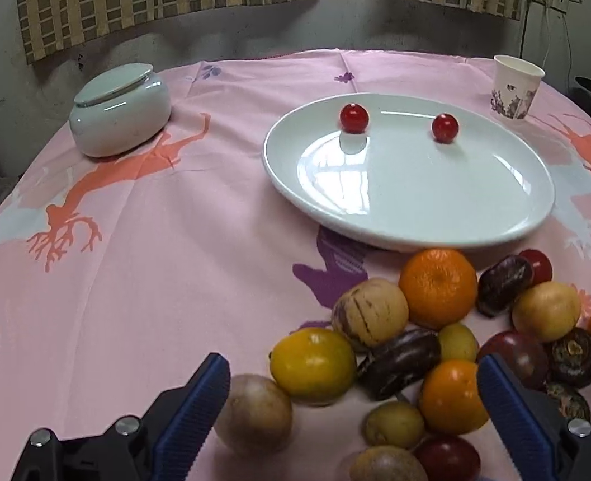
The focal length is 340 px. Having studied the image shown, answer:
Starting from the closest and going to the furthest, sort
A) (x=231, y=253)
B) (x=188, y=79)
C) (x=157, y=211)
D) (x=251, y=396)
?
(x=251, y=396) → (x=231, y=253) → (x=157, y=211) → (x=188, y=79)

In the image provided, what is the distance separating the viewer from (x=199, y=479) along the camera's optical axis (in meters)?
0.139

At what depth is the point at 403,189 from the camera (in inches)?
10.88

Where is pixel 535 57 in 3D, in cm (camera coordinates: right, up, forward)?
(83.9, 69.9, 89.9)

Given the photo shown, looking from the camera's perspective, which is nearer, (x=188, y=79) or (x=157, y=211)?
(x=157, y=211)

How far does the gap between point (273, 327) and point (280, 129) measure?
0.623ft

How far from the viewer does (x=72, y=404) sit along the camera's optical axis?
0.164 m

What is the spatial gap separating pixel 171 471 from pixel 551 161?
17.06 inches

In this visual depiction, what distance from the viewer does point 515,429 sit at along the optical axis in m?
0.069

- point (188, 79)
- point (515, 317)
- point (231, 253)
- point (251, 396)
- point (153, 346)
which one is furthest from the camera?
point (188, 79)

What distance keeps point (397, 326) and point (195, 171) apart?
0.799 feet

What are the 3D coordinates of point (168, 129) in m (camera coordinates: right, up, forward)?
(-0.163, 0.139, 0.396)

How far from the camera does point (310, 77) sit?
469 millimetres

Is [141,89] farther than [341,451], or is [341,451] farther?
[141,89]

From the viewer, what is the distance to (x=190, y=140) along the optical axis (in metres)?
0.365

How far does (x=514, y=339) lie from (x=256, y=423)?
0.435 ft

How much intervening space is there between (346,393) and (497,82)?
41.7cm

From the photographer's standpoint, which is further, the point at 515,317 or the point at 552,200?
the point at 552,200

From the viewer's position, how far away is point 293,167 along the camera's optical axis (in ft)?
0.968

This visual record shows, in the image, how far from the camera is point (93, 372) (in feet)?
0.592

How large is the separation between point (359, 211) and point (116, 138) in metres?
0.294

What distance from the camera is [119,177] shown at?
0.330m

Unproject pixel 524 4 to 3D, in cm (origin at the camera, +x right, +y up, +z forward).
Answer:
(73.5, 84.6, 78.0)
